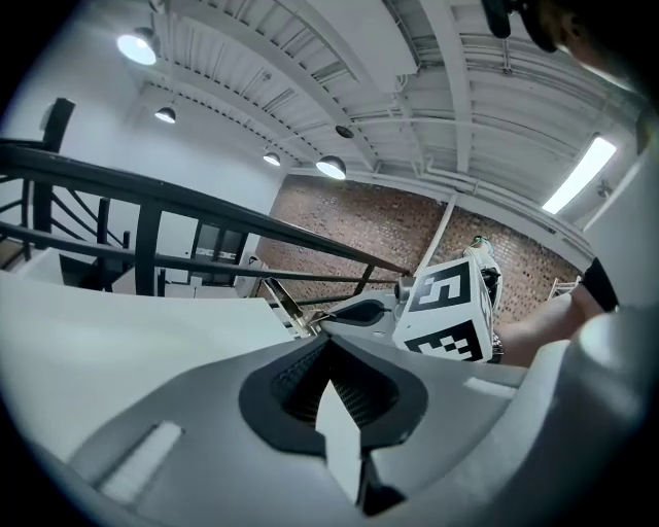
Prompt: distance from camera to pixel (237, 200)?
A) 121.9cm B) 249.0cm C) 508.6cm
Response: C

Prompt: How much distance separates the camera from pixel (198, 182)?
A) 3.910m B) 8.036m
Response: A

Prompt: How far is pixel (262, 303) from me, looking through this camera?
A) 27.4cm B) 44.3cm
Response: B

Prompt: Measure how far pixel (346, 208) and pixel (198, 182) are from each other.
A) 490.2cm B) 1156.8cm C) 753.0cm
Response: A

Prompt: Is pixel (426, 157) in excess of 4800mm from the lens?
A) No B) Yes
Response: A

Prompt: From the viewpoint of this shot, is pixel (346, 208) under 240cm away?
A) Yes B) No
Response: B

